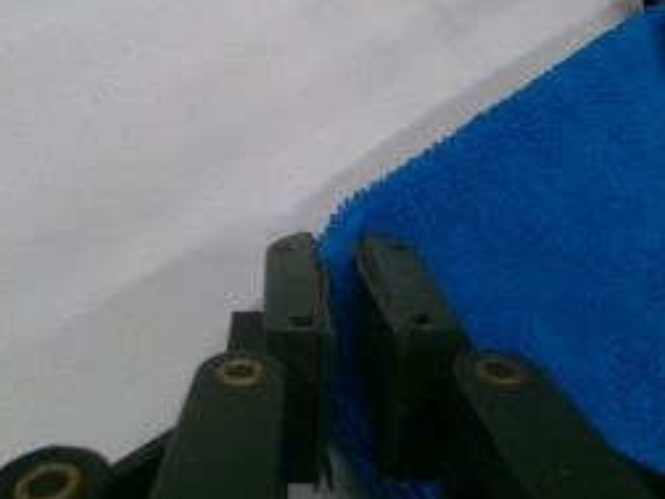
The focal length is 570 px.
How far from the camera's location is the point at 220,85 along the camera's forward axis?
132 millimetres

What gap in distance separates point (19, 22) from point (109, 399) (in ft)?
0.295

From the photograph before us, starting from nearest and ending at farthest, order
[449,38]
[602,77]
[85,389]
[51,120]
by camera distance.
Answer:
[85,389], [51,120], [602,77], [449,38]

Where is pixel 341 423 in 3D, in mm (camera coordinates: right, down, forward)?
(1, 27, 88)

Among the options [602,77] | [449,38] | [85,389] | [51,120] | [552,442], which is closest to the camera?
[552,442]

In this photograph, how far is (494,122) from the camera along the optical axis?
0.120 meters

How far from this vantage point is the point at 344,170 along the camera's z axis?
5.17 inches

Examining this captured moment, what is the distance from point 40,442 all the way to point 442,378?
0.217 ft

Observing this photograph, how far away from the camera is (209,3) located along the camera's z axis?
0.143 m

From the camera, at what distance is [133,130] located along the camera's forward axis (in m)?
0.121

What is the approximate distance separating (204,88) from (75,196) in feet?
0.132

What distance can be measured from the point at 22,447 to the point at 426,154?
0.088 metres

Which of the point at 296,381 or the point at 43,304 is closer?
the point at 296,381

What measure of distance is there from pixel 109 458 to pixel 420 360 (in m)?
0.056

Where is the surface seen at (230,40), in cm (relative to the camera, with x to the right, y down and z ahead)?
(-2.5, -5.1, 13.9)

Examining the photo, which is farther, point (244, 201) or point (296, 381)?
point (244, 201)

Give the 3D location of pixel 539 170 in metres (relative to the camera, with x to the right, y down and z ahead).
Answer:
(0.041, -0.016, 0.119)

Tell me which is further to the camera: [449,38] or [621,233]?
[449,38]

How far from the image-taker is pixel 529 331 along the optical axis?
0.333 ft

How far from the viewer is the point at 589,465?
5.4 centimetres

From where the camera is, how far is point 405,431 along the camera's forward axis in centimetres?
7.5

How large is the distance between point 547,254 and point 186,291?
0.068 m

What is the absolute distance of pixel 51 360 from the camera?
0.315ft
